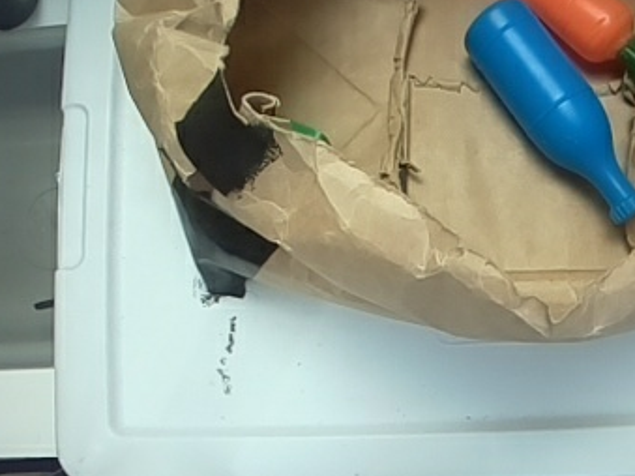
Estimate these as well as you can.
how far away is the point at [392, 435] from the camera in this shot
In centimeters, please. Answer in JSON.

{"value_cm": 28}

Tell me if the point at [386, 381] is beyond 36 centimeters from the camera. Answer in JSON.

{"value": false}

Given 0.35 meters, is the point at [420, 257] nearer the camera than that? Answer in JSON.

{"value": true}

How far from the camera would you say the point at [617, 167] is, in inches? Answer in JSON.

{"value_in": 10}

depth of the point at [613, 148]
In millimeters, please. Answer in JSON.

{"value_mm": 281}

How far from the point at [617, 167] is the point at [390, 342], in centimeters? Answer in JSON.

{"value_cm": 13}

